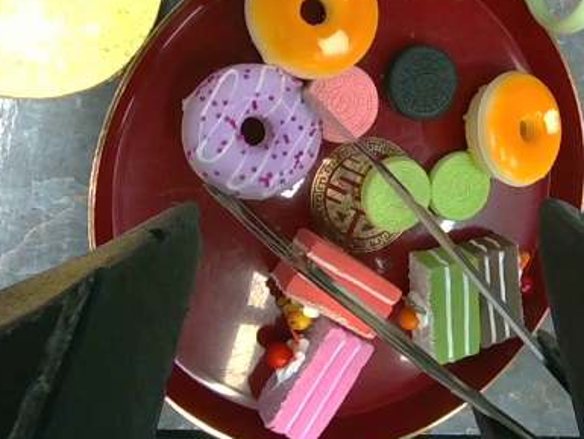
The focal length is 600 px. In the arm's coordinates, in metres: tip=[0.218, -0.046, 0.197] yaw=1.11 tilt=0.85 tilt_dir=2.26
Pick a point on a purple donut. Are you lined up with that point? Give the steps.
Purple donut: pixel (252, 134)
Spot straight below the gripper: (236, 146)
Gap right in the picture ≈ 0.010 m
Gap up in the picture ≈ 0.004 m
Picture right, in the arm's axes = (cos(yaw), sin(yaw)) = (cos(1.11), sin(1.11)) = (0.445, 0.896)
Picture up, in the arm's axes = (-sin(yaw), cos(yaw)) = (-0.896, 0.445)
Move = gap right × picture right + gap up × picture up = 0.010 × (0.445, 0.896) + 0.004 × (-0.896, 0.445) = (0.001, 0.011) m
New position = tip + move = (0.218, -0.046) + (0.001, 0.011) = (0.219, -0.035) m
Distance to move = √(0.001² + 0.011²) = 0.011 m
Lined up (within 0.02 m)? 0.011 < 0.02, so yes
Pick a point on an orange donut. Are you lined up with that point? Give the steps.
Orange donut: pixel (313, 44)
Spot straight below the gripper: (236, 146)
Gap right in the picture ≈ 0.038 m
Gap up in the picture ≈ 0.049 m
Picture right, in the arm's axes = (cos(yaw), sin(yaw)) = (cos(1.11), sin(1.11)) = (0.445, 0.896)
Picture up, in the arm's axes = (-sin(yaw), cos(yaw)) = (-0.896, 0.445)
Move = gap right × picture right + gap up × picture up = 0.038 × (0.445, 0.896) + 0.049 × (-0.896, 0.445) = (-0.027, 0.056) m
New position = tip + move = (0.218, -0.046) + (-0.027, 0.056) = (0.191, 0.010) m
Distance to move = √((-0.027)² + 0.056²) = 0.062 m
Lined up (within 0.02 m)? 0.062 ≥ 0.02, so no
